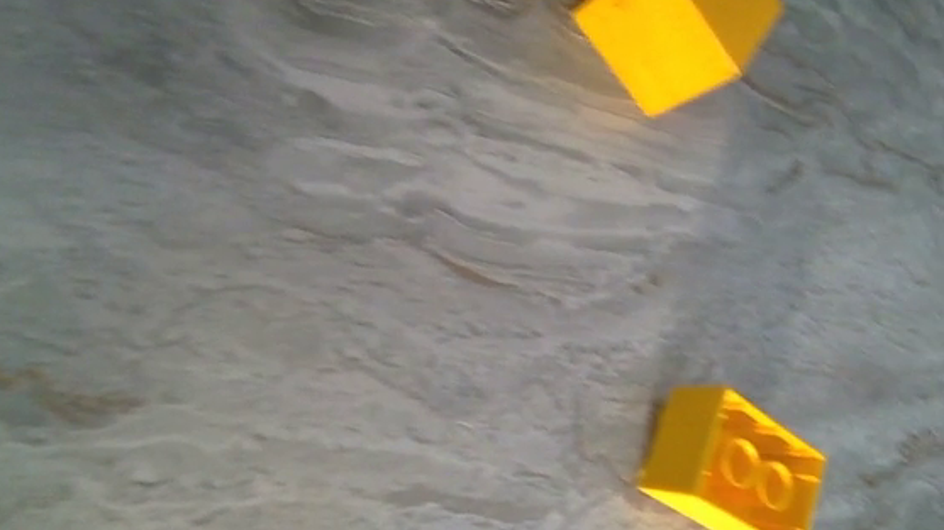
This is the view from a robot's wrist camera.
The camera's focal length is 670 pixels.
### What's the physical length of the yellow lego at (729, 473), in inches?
2 in

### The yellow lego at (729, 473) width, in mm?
36 mm

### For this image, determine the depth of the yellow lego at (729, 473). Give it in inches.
7 in

